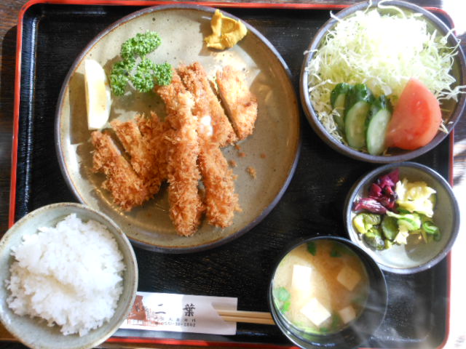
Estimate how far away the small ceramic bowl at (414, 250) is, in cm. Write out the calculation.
Edge pixels: (343, 217), (459, 217)
True span: about 12.3 cm
Span in the image = 459 - 343 = 116 px
Focal length: about 380 px
Depth = focal length * true span / span in the image = 380 * 12.3 / 116 = 40.3 cm
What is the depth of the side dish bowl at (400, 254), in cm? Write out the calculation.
Edge pixels: (344, 217), (460, 217)
True span: about 12.2 cm
Span in the image = 460 - 344 = 116 px
Depth = focal length * true span / span in the image = 380 * 12.2 / 116 = 40.0 cm
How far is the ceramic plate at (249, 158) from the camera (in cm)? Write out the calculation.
Edge pixels: (174, 4), (174, 252)
True span: about 26.8 cm
Span in the image = 252 - 4 = 248 px
Depth = focal length * true span / span in the image = 380 * 26.8 / 248 = 41.1 cm
